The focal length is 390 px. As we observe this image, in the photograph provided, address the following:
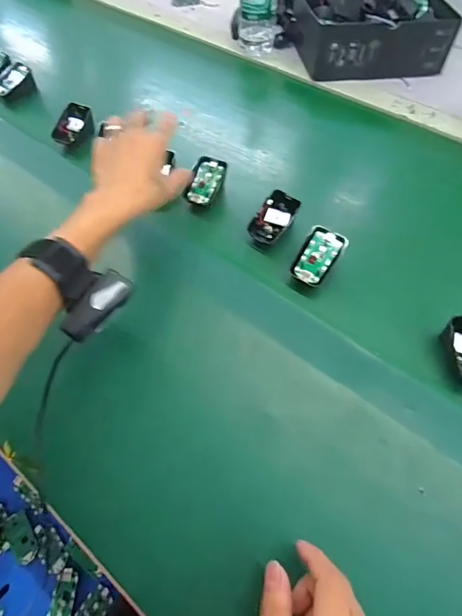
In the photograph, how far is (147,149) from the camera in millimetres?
399

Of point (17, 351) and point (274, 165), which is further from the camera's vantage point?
point (274, 165)

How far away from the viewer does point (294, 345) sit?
414mm

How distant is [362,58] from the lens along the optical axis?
631 mm

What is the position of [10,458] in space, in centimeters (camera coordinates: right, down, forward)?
(-20.8, 13.9, 37.6)

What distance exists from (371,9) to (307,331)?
65.3 centimetres

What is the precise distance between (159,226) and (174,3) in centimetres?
66.8

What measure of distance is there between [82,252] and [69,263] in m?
0.016

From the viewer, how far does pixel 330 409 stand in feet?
1.293

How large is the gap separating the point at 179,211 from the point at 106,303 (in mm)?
228

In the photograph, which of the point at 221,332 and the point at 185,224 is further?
the point at 185,224

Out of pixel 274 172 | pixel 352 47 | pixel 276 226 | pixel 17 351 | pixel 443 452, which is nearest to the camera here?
pixel 17 351

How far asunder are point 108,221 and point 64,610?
47.6 centimetres

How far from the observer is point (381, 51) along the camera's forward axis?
62.3 cm

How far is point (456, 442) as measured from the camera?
37.7cm

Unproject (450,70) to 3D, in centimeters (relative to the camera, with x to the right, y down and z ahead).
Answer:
(39.0, -42.5, 66.8)

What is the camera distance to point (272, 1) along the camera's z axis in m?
0.644

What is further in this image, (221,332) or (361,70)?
(361,70)

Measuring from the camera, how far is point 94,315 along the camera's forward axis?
345 millimetres

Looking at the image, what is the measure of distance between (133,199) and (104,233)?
4.8 centimetres

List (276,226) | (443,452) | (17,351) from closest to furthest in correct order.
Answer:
(17,351) → (443,452) → (276,226)

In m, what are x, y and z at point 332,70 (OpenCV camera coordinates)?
(0.175, -0.413, 0.646)

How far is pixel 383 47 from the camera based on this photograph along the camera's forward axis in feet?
2.030
